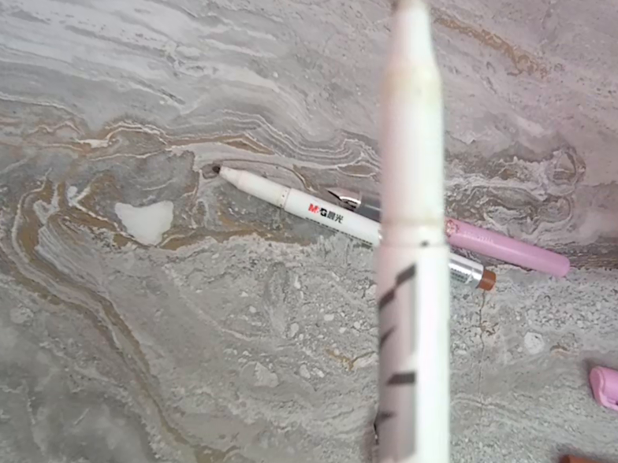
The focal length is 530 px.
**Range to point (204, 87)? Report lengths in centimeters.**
26.1 centimeters

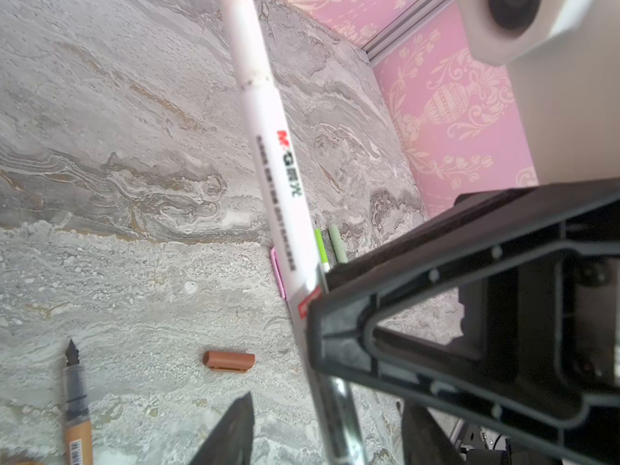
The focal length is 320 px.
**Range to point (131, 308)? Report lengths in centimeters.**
23.7 centimeters

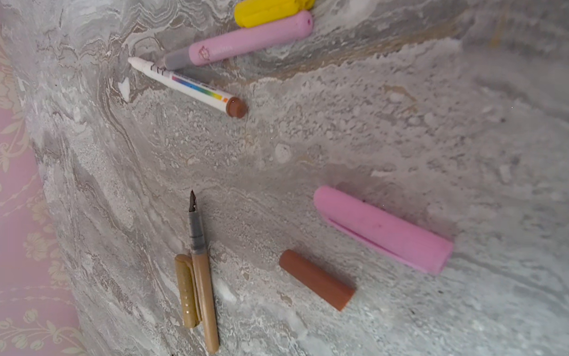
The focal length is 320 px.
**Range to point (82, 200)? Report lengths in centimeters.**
39.3 centimeters

